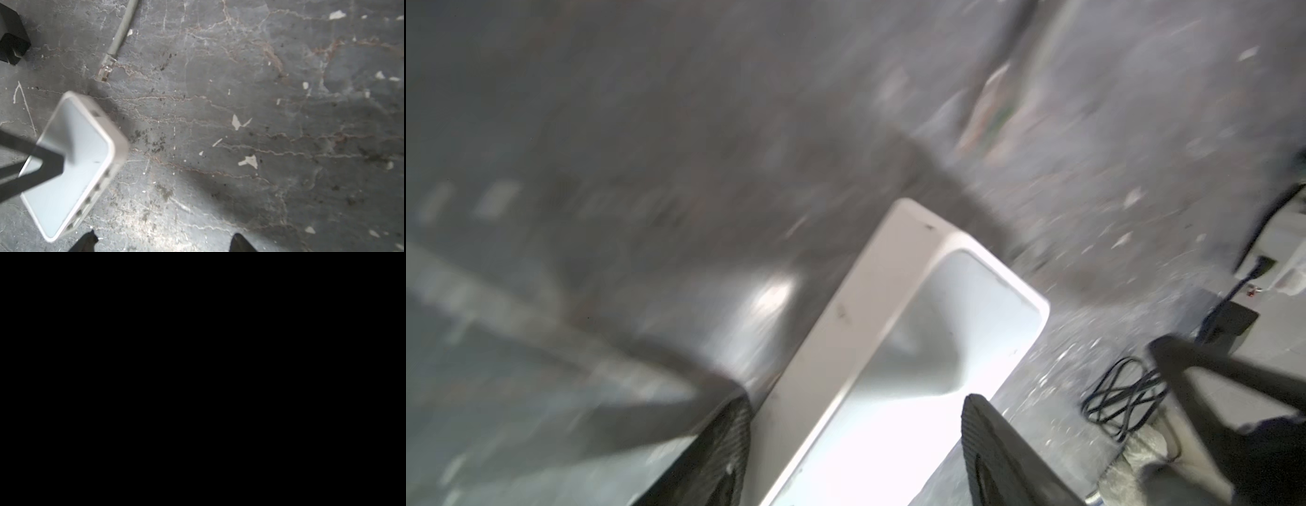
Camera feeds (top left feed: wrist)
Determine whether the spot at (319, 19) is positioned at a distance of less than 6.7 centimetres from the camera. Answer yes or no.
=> no
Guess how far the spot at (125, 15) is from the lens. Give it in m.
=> About 0.152 metres from the camera.
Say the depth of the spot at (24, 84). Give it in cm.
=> Somewhere near 18.4 centimetres.
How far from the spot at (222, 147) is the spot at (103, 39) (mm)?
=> Estimated: 137 millimetres.
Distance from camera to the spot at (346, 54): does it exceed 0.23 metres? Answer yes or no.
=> no
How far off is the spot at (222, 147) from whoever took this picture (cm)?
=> I'd say 13.4 centimetres.
